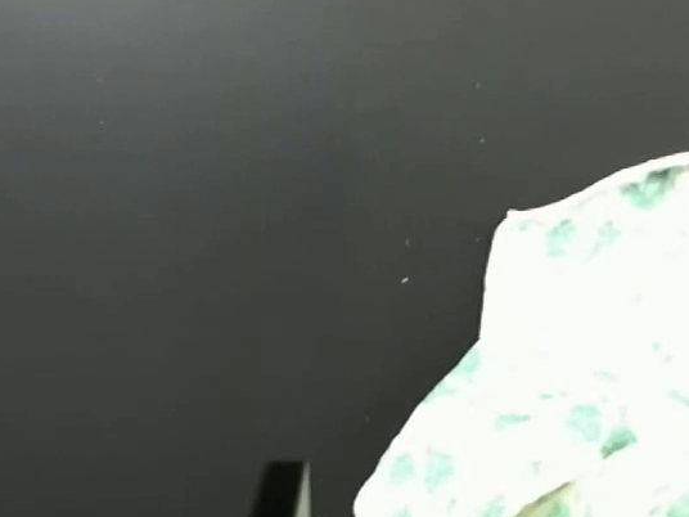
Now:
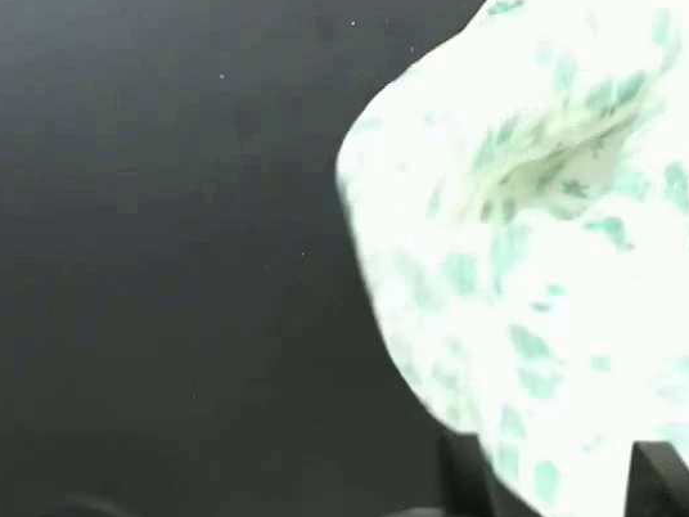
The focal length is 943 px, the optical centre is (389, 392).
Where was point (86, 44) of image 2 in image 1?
[170, 454]
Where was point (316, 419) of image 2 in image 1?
out of view
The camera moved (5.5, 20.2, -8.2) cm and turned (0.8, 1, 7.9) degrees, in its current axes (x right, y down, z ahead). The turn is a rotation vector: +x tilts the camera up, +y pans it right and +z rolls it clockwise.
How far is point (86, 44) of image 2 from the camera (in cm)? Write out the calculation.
Same point in image 1: (170, 454)
Lens distortion: small
With the camera's turn undone = (170, 454) rotated by (-0.8, -1, -7.9) degrees = (164, 498)
Disparity in y = 498 − 44 = 454 px
Pixels from centre = 498 − 392 = 106 px
Depth = (focal length × move down − pixels from centre × move ahead) ÷ disparity = (943 × 20.2 − 106 × (-8.2)) ÷ 454 = (19048.6 − (-869.2)) ÷ 454 = 19917.8 ÷ 454 = 43.9 cm
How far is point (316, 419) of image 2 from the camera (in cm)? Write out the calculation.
Same point in image 1: out of view, so can't triangulate
Estimated depth ≈ 45.6 cm
